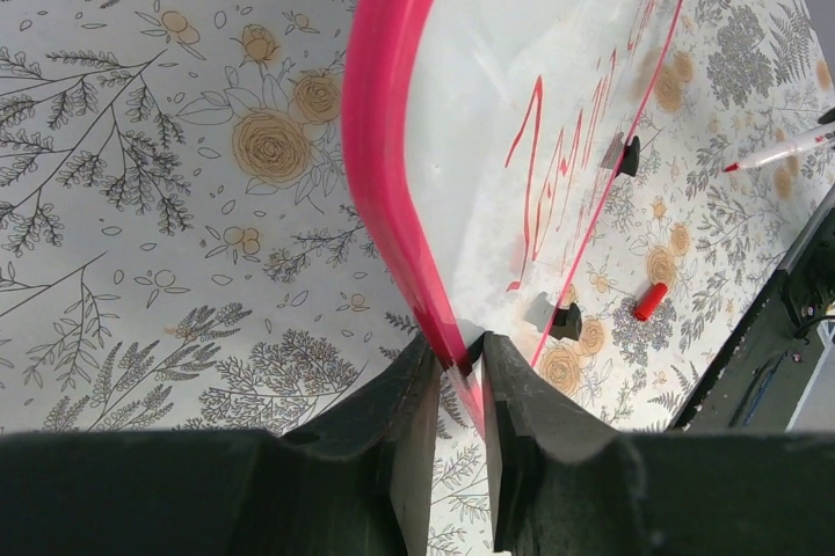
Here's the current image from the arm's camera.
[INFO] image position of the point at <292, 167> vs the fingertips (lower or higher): higher
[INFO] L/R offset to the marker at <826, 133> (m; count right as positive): 0.19
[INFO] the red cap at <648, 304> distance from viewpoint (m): 0.41
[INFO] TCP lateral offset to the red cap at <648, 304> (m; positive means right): 0.15
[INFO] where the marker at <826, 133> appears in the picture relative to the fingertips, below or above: above
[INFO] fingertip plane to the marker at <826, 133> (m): 0.14
